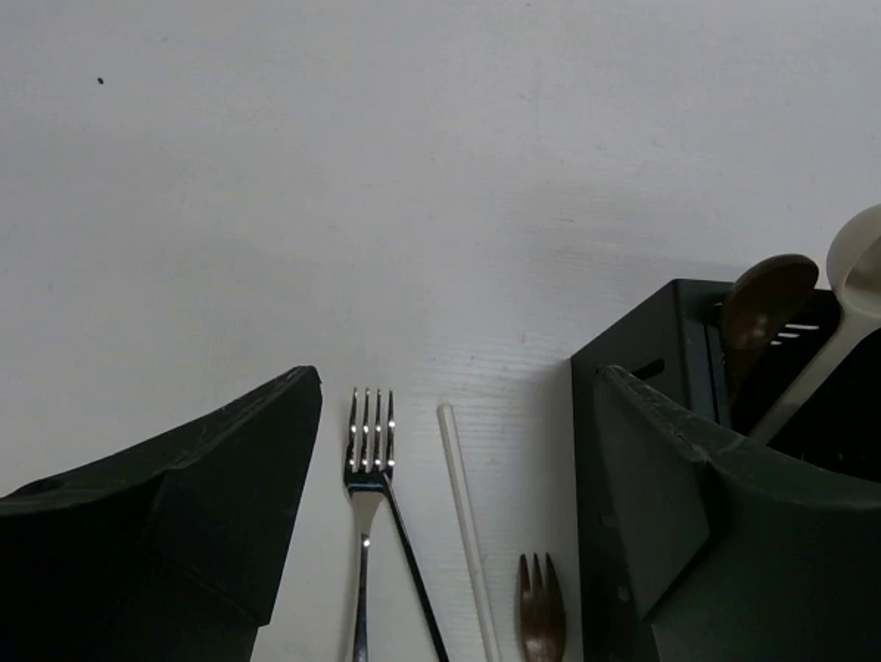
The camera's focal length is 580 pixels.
Q1. Does the TCP fall short of the pale chopstick after 1.4 inches along its heading? (yes/no)
A1. Yes.

Q2. Is the target, the copper fork seen at (541, 602), left or right of where the fingers are?
A2. right

Q3. How far should the hand move laterally to line up with the brown spoon seen at (774, 289)? I need it in inches. Roughly is fine. Leave out the unit. Positive means right.
A3. 5

Q4. Distance from the jaw tips to the brown spoon seen at (774, 289) along the approach axis? I need it in inches. Roughly is fine. Leave out the unit.
A4. 2

